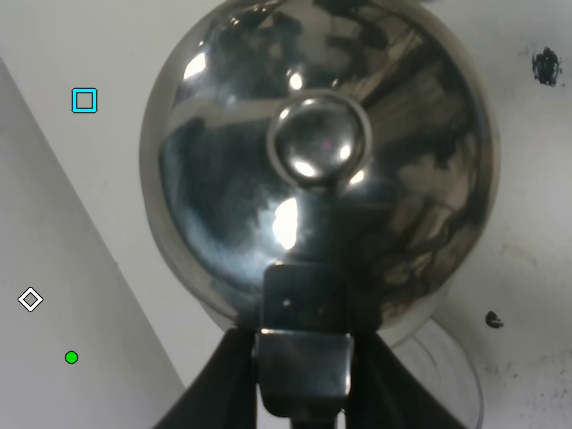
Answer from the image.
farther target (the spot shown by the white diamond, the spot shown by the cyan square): the spot shown by the white diamond
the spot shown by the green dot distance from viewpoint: 44.9 cm
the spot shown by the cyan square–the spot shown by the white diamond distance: 17.0 cm
